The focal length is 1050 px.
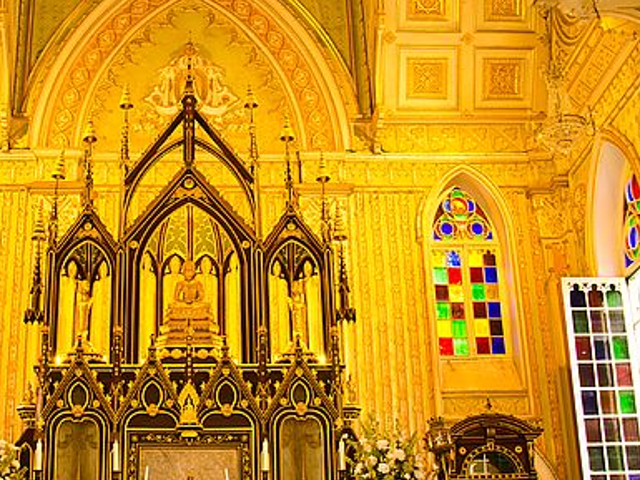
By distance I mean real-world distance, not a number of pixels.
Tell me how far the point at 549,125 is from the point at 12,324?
8.26m

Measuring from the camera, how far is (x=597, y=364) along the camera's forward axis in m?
14.4

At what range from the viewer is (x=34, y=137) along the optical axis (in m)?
16.5

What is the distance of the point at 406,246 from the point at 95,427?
6.05 m

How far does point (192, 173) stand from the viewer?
45.7ft

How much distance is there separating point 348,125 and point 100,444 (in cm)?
709

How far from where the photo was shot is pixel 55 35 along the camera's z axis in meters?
17.1

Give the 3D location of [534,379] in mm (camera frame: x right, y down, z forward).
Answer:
(3077, 2031, 15874)

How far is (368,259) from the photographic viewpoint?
1648 centimetres

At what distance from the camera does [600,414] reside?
14.0m

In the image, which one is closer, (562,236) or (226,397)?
(226,397)

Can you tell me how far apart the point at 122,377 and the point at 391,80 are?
7.19 meters

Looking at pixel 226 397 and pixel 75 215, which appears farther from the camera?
pixel 75 215

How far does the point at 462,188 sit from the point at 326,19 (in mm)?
3653

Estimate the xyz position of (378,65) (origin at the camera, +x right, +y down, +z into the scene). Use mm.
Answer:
(908, -2809, 17219)

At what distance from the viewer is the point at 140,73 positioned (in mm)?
17473

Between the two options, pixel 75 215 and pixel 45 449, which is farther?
pixel 75 215

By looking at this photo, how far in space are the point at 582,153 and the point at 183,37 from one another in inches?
265

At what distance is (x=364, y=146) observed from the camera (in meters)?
17.2

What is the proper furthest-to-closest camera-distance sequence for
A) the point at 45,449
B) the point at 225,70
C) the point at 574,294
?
the point at 225,70 > the point at 574,294 > the point at 45,449

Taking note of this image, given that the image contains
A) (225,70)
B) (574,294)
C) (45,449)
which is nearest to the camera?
(45,449)

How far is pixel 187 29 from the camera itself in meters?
17.9

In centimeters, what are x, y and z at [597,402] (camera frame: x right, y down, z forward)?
(351, 208, 1406)
